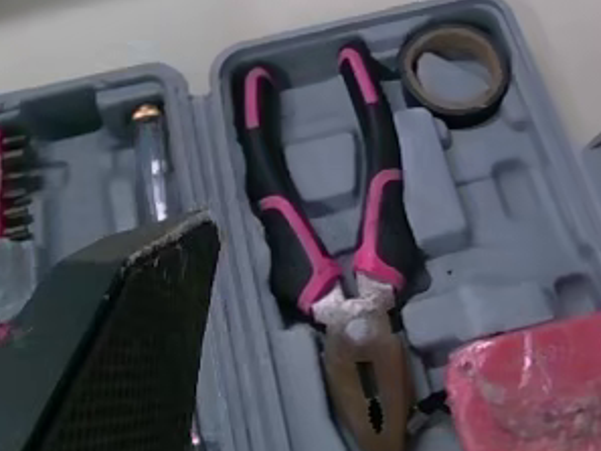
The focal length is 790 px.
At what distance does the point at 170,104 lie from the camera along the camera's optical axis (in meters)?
0.30

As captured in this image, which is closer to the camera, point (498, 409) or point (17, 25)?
point (498, 409)

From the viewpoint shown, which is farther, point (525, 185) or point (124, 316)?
point (525, 185)

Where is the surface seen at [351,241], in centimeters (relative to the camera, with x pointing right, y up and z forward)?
(1.8, -0.5, 27.9)

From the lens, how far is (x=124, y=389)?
75mm

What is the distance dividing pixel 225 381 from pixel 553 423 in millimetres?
102

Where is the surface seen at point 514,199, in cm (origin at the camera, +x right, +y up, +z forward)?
(7.6, 0.9, 27.8)

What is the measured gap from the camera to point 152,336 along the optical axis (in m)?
0.08

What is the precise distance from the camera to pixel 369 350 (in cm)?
25.6

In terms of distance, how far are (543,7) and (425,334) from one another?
15.6cm

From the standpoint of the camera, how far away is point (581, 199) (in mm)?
266

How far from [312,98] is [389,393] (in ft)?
0.39

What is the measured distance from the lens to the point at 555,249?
26.5cm

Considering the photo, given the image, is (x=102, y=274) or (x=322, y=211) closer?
(x=102, y=274)

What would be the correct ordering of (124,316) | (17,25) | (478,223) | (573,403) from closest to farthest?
(124,316) < (573,403) < (478,223) < (17,25)

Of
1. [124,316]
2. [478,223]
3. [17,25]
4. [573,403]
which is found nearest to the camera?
[124,316]

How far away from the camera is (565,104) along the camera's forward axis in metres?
0.30

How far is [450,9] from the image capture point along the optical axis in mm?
305

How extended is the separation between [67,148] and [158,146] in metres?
0.04

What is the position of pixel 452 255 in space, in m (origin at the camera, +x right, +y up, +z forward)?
(0.053, -0.010, 0.273)

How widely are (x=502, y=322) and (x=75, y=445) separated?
20.6cm

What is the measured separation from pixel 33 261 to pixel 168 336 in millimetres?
217

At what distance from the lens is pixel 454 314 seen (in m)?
0.26
